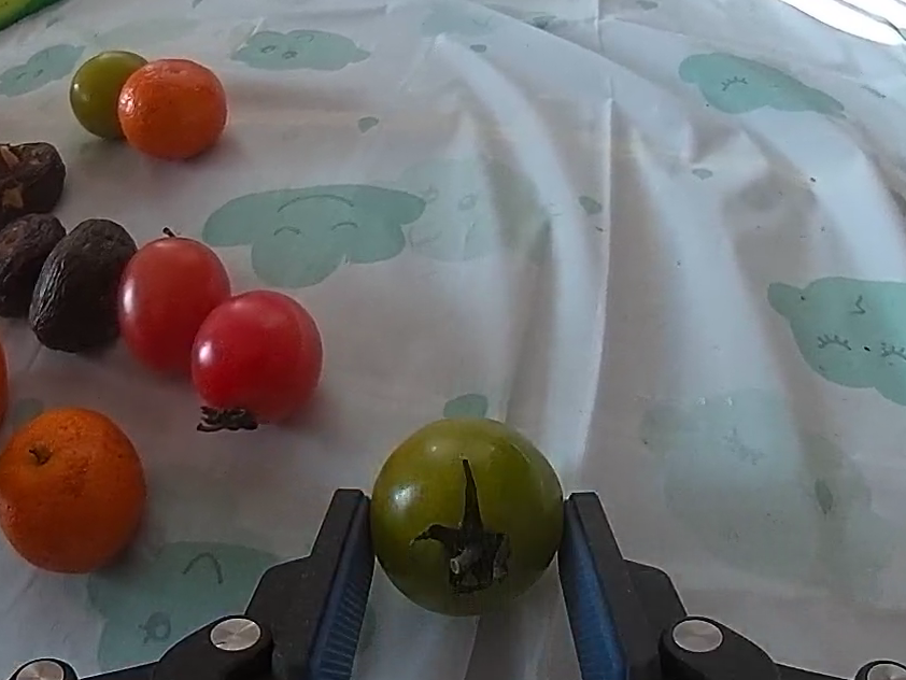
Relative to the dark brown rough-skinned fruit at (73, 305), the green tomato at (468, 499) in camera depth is closer.
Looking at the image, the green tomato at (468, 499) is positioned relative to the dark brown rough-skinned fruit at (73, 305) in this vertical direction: down.
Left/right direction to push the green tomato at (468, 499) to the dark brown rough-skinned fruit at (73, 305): left.
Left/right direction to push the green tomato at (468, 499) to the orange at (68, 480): left.
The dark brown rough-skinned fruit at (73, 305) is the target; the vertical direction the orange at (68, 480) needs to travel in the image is up.
